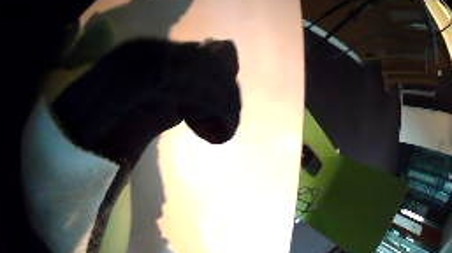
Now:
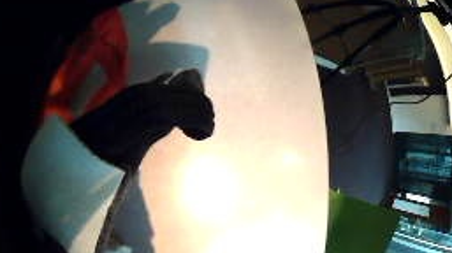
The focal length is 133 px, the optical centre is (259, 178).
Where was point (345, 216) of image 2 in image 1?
[345, 180]
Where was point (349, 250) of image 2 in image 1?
[346, 219]
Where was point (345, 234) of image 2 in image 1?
[343, 200]
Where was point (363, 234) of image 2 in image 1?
[364, 202]
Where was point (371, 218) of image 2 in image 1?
[375, 185]
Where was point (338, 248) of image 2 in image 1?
[333, 216]
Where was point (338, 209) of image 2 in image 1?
[336, 171]
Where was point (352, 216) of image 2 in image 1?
[353, 181]
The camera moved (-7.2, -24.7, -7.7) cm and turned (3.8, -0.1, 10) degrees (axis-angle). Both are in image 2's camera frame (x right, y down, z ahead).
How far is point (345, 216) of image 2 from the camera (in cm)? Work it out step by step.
In image 1: (345, 180)
Lens distortion: too large to triangulate
Depth by eye ~ 66.7 cm
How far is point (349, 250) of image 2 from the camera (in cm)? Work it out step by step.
In image 1: (346, 219)
Lens distortion: too large to triangulate
Depth by eye ~ 58.4 cm
